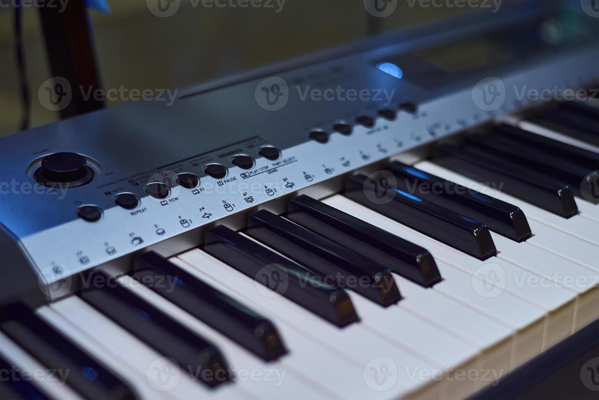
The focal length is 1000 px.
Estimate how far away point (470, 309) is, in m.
0.44
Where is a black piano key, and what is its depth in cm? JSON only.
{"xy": [367, 240], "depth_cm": 47.8}
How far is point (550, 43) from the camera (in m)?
0.70
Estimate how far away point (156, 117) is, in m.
0.54
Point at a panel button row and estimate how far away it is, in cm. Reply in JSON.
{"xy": [362, 121], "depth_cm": 56.1}
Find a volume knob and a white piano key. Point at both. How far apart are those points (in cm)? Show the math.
Volume knob: pixel (65, 169), depth ≈ 47.4 cm
White piano key: pixel (485, 270), depth ≈ 46.6 cm
Difference across the image ≈ 20.3 cm
Depth difference = 47.4 − 46.6 = 0.8 cm
Total distance = √(difference across the image² + depth difference²) = √(20.3² + 0.8²) = 20.3 cm
